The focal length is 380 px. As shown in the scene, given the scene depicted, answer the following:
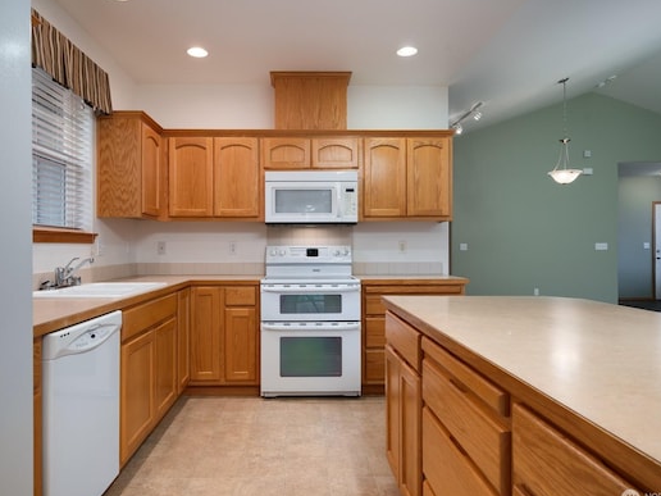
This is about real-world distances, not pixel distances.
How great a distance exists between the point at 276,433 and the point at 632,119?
7.35m

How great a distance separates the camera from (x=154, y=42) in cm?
274

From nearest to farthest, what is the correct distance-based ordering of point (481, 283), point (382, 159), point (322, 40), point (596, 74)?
point (322, 40)
point (382, 159)
point (596, 74)
point (481, 283)

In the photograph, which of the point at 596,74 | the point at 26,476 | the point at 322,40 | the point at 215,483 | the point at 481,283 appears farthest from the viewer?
the point at 481,283

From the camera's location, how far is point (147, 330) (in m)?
2.14

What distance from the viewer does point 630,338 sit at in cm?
106

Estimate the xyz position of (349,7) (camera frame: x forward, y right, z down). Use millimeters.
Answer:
(2408, 109, -1508)

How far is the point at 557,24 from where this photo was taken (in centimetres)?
325

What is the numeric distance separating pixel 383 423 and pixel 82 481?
5.84 ft

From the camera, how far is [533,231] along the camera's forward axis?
637cm

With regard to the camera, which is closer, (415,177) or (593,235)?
(415,177)

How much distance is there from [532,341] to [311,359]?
7.10ft

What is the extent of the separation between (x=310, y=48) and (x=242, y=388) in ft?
8.92

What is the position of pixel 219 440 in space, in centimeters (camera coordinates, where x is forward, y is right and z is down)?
(230, -68, 118)

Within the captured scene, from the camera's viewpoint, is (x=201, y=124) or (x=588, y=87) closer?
(x=201, y=124)

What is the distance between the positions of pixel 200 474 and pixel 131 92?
312 centimetres

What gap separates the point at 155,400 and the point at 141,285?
0.76 metres

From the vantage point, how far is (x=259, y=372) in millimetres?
2992

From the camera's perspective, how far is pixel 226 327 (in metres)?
2.99

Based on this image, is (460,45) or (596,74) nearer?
(460,45)

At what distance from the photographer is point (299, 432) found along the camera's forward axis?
2433 mm

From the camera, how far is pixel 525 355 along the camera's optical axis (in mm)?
905

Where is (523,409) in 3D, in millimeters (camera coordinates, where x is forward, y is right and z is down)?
(760, 368, 311)
